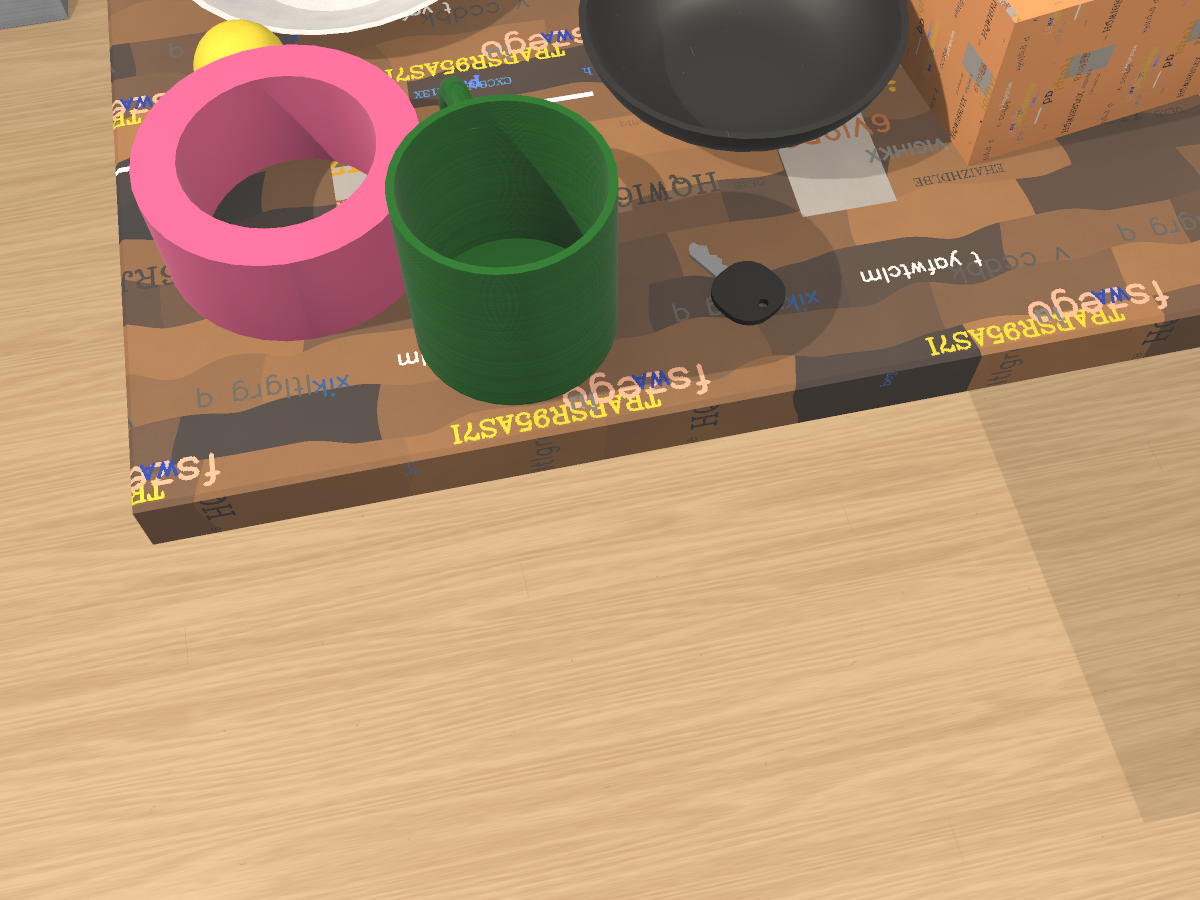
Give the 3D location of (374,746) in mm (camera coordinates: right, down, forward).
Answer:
(-227, 299, 1387)

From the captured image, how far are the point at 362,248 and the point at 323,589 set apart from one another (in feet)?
3.324

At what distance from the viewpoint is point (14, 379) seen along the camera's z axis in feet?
5.273

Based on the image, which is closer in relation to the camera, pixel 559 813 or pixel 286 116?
pixel 286 116

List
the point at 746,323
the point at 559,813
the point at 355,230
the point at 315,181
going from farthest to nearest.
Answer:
the point at 559,813
the point at 315,181
the point at 746,323
the point at 355,230

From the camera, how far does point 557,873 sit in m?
1.324

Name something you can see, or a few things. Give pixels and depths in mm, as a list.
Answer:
- mug [507,214]: 542 mm
- key [741,287]: 544 mm

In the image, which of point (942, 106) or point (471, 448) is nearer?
point (471, 448)

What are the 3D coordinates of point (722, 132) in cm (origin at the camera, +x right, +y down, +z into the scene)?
(4.8, -12.4, 53.9)

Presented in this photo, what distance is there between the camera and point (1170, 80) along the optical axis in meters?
0.579

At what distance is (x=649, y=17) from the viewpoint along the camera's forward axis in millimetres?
608

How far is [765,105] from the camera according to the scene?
59.0 centimetres

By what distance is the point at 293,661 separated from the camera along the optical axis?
4.699 feet

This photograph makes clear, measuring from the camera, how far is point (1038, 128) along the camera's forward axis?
0.573 metres

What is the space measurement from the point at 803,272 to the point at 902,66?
4.82 inches

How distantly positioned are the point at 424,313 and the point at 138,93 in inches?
8.15

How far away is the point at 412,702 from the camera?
1409 mm

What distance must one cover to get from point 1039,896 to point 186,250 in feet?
3.637
